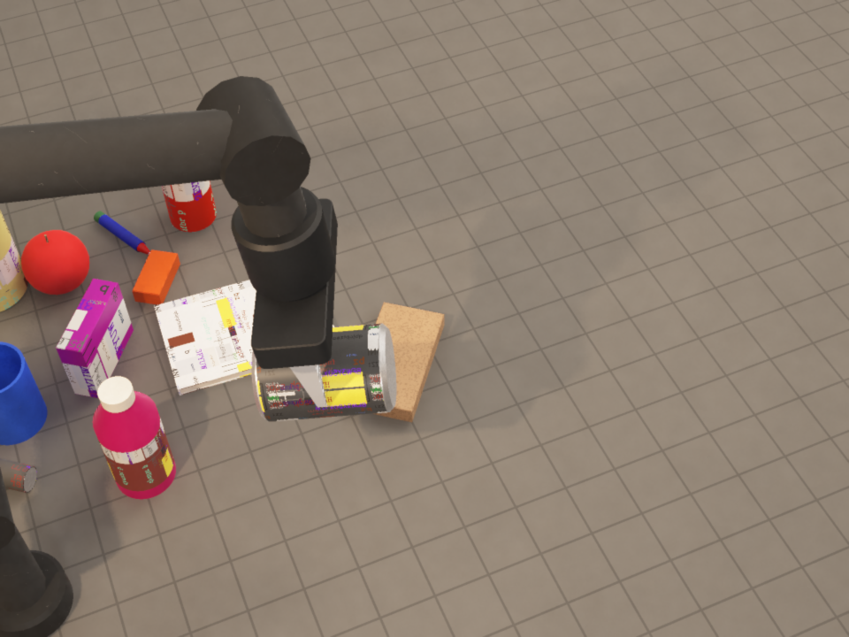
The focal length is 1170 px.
Tell me how far into the scene the marker at (121, 233) sits, measured from the camera. Answer: Roughly 132cm.
Estimate how far from the lens the point at (209, 160) is. Answer: Roughly 74cm.
Which is closer to the camera if you compare the point at (194, 100) and the can at (343, 379)? Answer: The can at (343, 379).
Which would the camera see as farther away: the bottle at (133, 440) or the block at (156, 277)? Answer: The block.
Checking: how far is the point at (332, 428) from my camera right now? Answer: Roughly 116cm.
Estimate the true distance between the marker at (121, 233) and the can at (343, 379). Answer: Roughly 49cm.
